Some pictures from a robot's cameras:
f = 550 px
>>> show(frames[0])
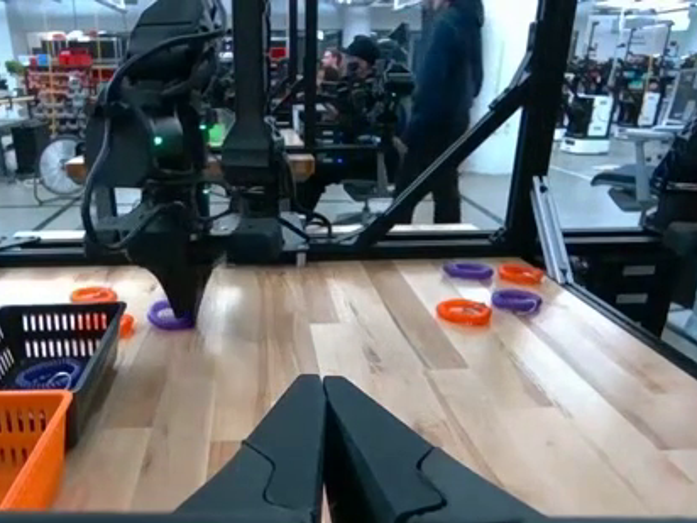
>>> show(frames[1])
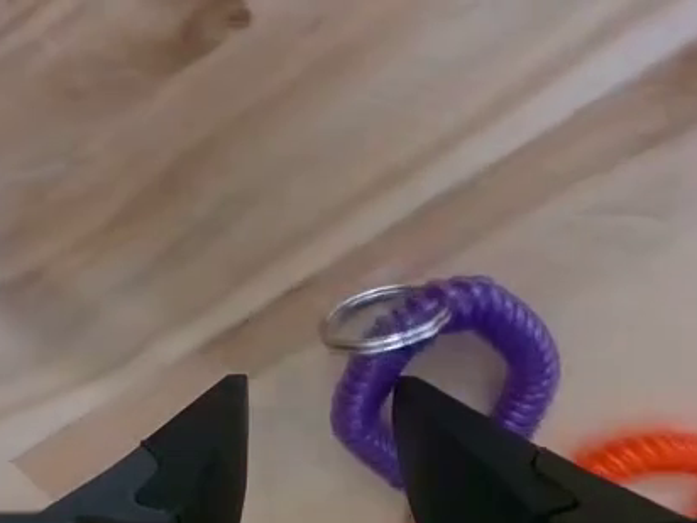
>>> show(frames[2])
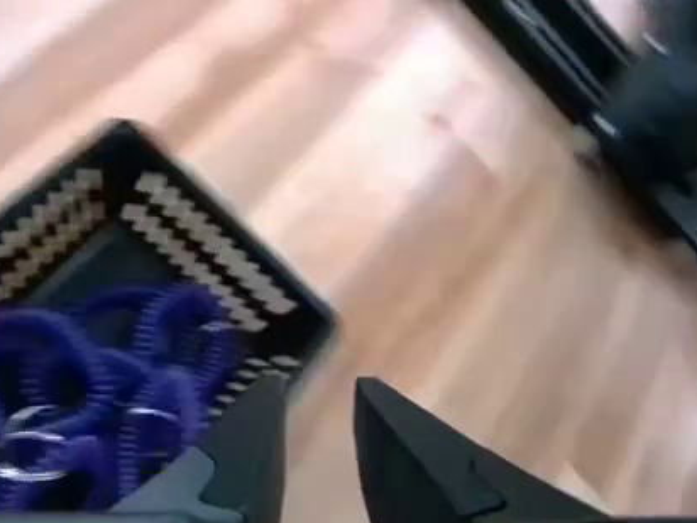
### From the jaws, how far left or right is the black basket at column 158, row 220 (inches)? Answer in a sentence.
Measured sideways from the fingers, the position of the black basket at column 158, row 220 is 2.4 inches to the left.

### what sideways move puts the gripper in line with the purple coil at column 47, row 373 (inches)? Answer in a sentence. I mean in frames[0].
Seen from the wrist camera, the purple coil at column 47, row 373 is offset from the fingertips by 8.2 inches to the left.

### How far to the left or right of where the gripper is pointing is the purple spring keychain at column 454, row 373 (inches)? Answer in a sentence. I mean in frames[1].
The left-right offset of the purple spring keychain at column 454, row 373 with respect to the end effector is 1.2 inches to the right.

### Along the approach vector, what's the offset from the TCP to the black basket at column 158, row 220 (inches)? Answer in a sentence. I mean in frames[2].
The remaining forward travel before the fingers are even with the black basket at column 158, row 220 is 5.1 inches.

